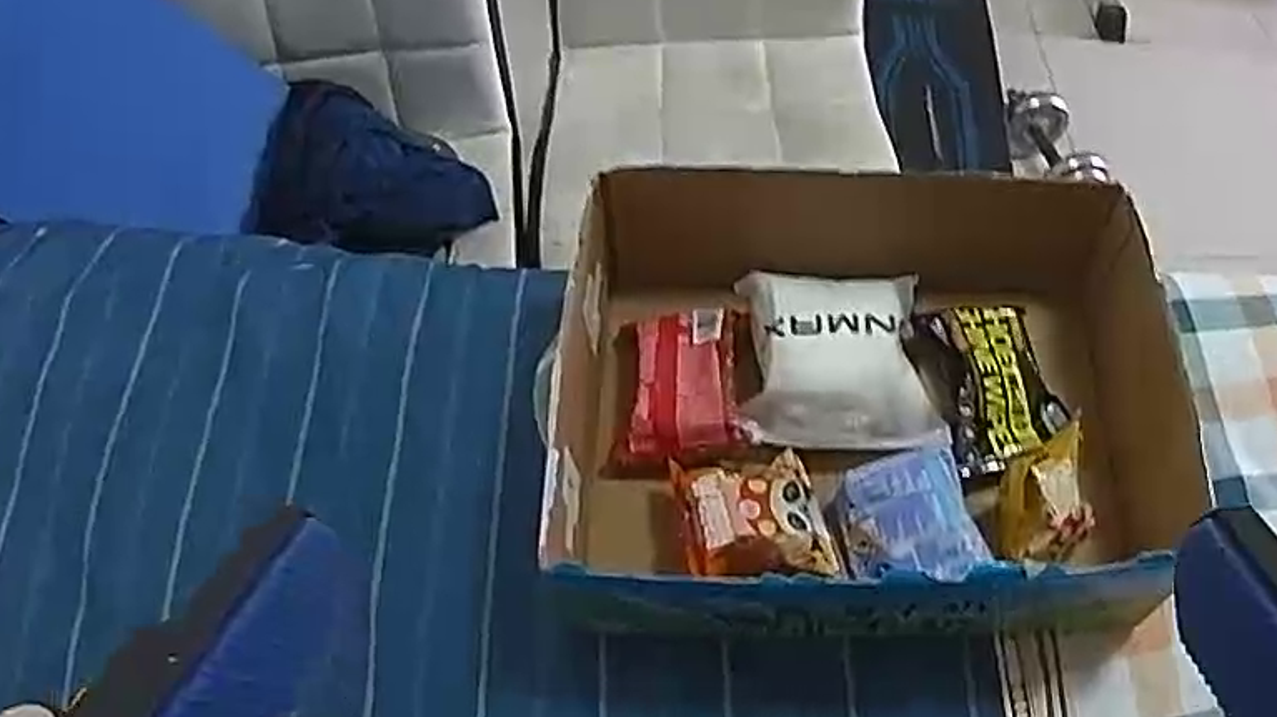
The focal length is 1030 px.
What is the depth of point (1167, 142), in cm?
197.5
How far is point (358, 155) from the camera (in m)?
1.045
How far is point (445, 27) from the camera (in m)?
1.096
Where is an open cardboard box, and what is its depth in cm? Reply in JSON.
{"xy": [1146, 325], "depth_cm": 56.6}
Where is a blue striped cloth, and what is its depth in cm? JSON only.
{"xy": [448, 581], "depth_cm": 53.6}
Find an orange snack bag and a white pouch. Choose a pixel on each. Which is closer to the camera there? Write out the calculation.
Orange snack bag: pixel (755, 513), depth ~ 52.9 cm
White pouch: pixel (839, 356), depth ~ 59.1 cm
Compare the depths: 52.9 < 59.1
Closer to the camera: orange snack bag
